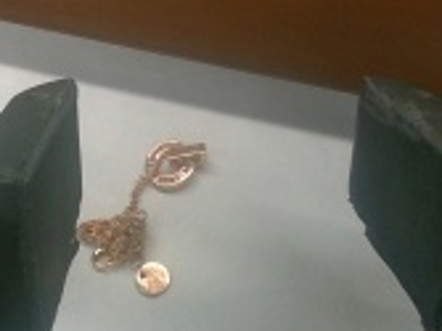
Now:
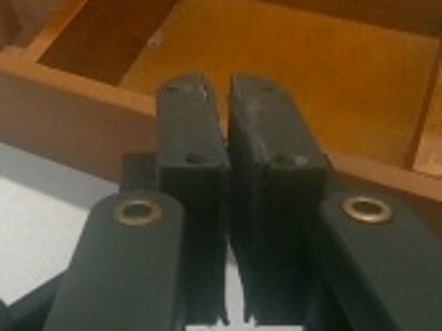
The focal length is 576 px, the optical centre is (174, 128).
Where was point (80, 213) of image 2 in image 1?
out of view
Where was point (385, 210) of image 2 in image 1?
on the gripper
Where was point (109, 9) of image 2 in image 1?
out of view
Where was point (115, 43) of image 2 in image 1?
out of view
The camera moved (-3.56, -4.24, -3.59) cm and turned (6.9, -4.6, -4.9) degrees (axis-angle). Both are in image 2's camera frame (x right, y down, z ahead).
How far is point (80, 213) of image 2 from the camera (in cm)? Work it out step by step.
In image 1: out of view, so can't triangulate
Estimated depth ≈ 21.2 cm
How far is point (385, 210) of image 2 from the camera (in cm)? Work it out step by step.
In image 1: it moves with the camera, so can't triangulate
Estimated depth ≈ 7.5 cm
